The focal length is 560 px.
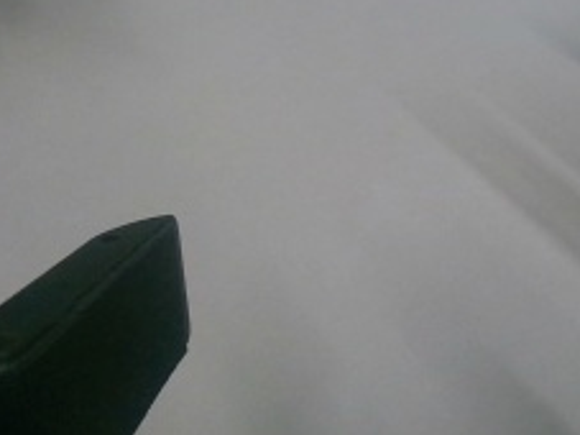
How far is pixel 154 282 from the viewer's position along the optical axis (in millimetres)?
86

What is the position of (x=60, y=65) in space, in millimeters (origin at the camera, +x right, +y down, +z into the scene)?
(-98, -67, 260)

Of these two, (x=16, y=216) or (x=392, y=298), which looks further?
(x=16, y=216)

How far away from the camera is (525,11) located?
0.231 m

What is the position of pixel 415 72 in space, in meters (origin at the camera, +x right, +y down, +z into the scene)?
(0.050, -0.057, 0.213)

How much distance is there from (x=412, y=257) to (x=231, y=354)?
55mm

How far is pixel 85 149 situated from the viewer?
21.5 cm

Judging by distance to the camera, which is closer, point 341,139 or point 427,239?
point 427,239

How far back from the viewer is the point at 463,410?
0.123m

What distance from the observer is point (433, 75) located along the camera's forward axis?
0.689 feet

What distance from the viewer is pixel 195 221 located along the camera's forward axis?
0.180 metres

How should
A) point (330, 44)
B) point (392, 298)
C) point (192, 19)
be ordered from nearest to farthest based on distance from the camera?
1. point (392, 298)
2. point (330, 44)
3. point (192, 19)

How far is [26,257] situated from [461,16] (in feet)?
0.627

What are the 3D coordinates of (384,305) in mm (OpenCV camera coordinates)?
(25, 23, 146)

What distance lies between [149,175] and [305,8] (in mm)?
118

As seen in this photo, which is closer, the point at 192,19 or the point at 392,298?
the point at 392,298

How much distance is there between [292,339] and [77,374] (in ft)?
0.264

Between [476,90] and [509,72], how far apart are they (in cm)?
1.8

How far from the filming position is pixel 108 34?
0.894 ft

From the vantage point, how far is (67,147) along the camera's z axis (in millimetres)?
217

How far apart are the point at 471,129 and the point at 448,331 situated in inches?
3.14

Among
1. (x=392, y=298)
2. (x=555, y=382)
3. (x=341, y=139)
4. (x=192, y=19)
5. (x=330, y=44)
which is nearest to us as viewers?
(x=555, y=382)

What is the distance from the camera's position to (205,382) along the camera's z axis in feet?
0.466
